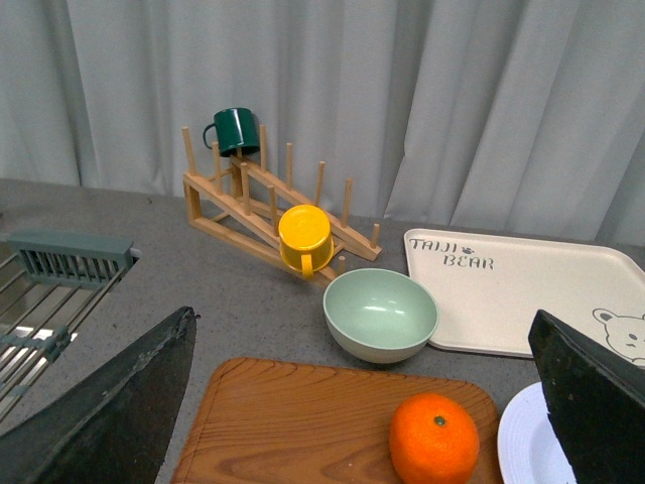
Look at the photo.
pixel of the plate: (520,452)
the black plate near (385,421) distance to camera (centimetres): not in this picture
